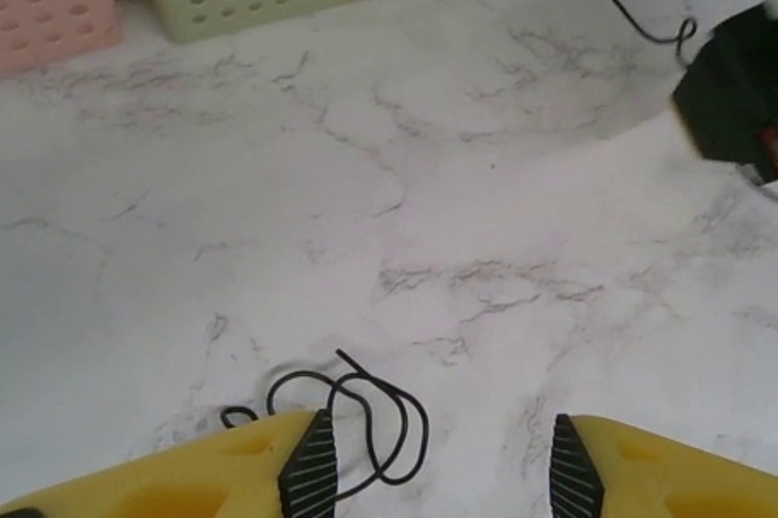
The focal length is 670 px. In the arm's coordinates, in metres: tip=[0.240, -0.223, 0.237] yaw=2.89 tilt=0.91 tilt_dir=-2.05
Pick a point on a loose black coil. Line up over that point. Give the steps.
Loose black coil: pixel (348, 406)
Spot straight below the gripper: (305, 482)
Gap right in the picture ≈ 0.017 m
Gap up in the picture ≈ 0.034 m
Picture right, in the arm's axes = (cos(yaw), sin(yaw)) = (cos(2.89), sin(2.89)) = (-0.969, 0.249)
Picture up, in the arm's axes = (-sin(yaw), cos(yaw)) = (-0.249, -0.969)
Move = gap right × picture right + gap up × picture up = 0.017 × (-0.969, 0.249) + 0.034 × (-0.249, -0.969) = (-0.025, -0.029) m
Goal = tip + move = (0.240, -0.223) + (-0.025, -0.029) = (0.215, -0.252) m
Distance to move = √((-0.025)² + (-0.029)²) = 0.038 m
Lined up before moving (within 0.02 m)? 0.038 ≥ 0.02, so no
